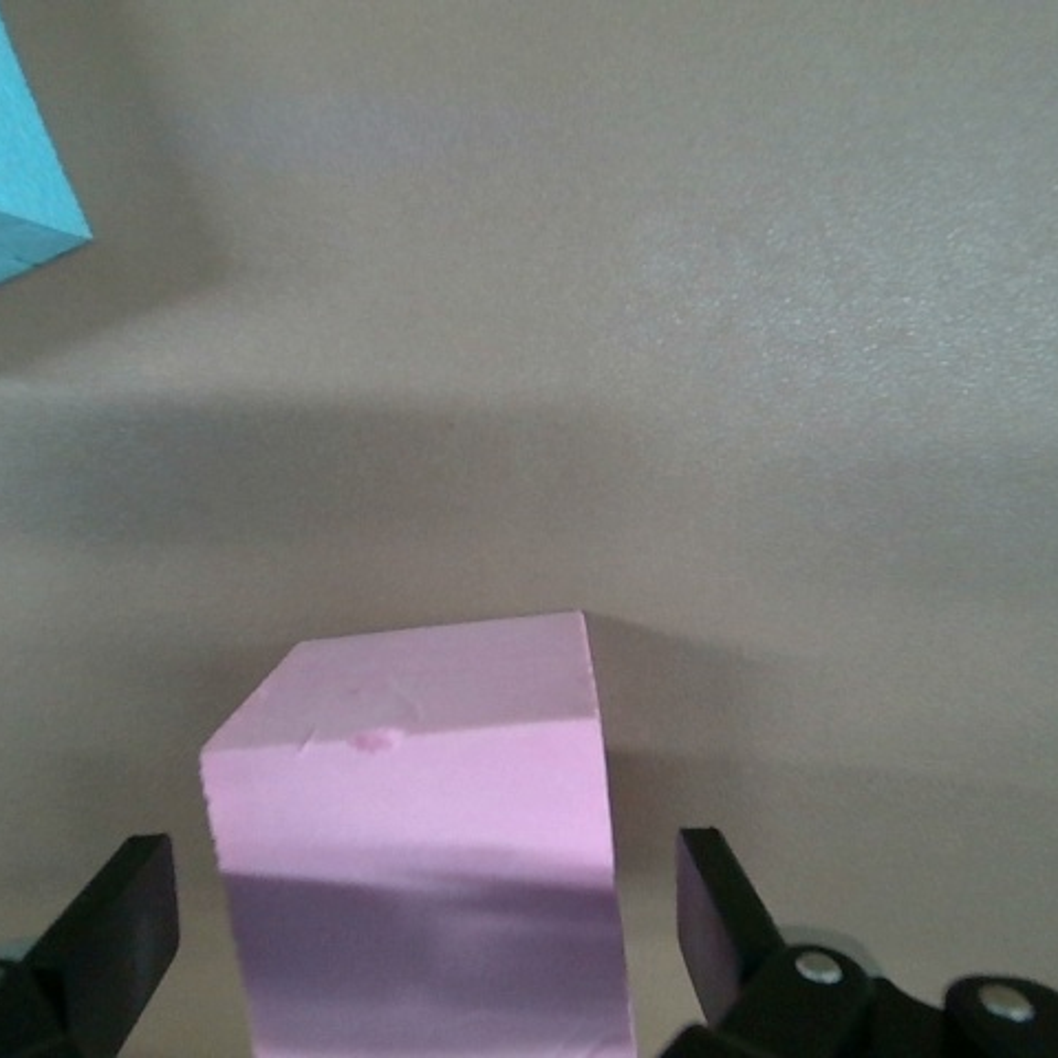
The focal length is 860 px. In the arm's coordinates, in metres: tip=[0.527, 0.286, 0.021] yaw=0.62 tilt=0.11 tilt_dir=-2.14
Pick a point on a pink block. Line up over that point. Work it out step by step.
Pink block: at (417, 882)
Where the gripper would land: (429, 842)
Gap right in the image ≈ 0.004 m
Gap up in the image ≈ 0.016 m (measured parallel to the ground, though from here the point appears below the landing spot)
Image right, in the arm's axes = (cos(yaw), sin(yaw)) = (cos(0.62), sin(0.62)) = (0.814, 0.581)
Image up, in the arm's axes = (-sin(yaw), cos(yaw)) = (-0.581, 0.814)
Move = gap right * image right + gap up * image up = 0.004 * (0.814, 0.581) + 0.016 * (-0.581, 0.814) = (-0.006, 0.015) m
Target = tip + move = (0.527, 0.286) + (-0.006, 0.015) = (0.521, 0.301) m
Distance to move = sqrt((-0.006)^2 + 0.015^2) = 0.016 m
Already lined up (within 0.02 m)? 0.016 < 0.02, so yes
